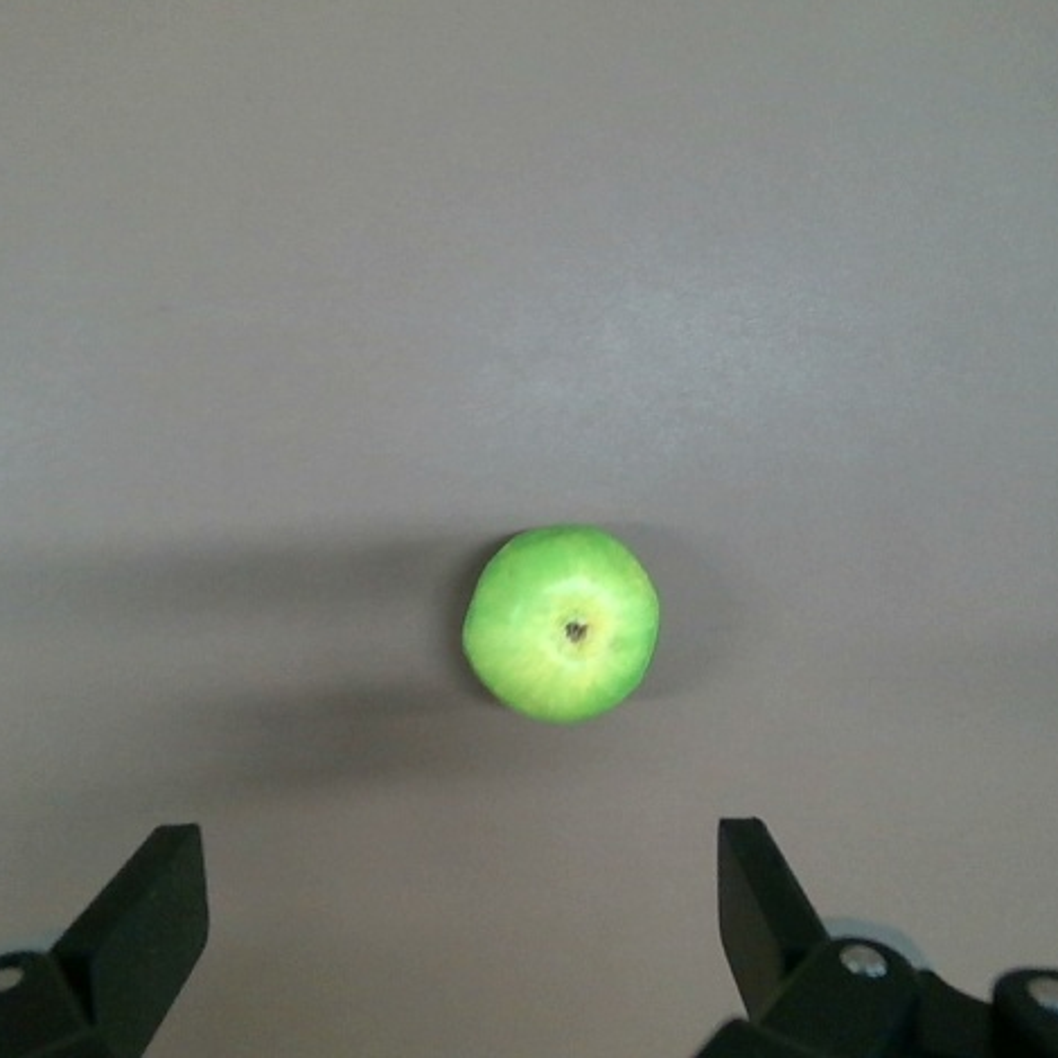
The real-world width of the apple is close to 3 inches.
